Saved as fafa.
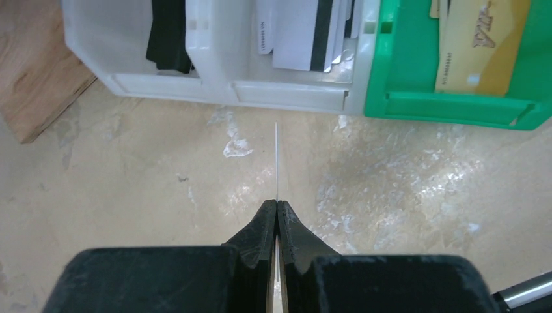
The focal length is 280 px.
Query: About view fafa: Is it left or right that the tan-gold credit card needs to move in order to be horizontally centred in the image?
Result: left
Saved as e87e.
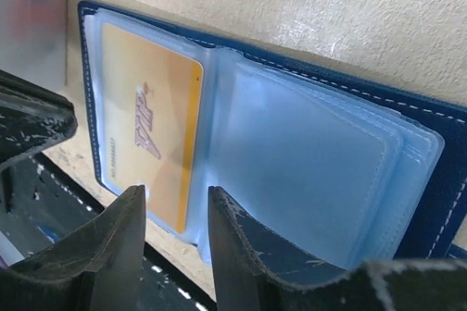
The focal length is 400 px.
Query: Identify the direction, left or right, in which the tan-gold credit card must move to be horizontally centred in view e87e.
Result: right
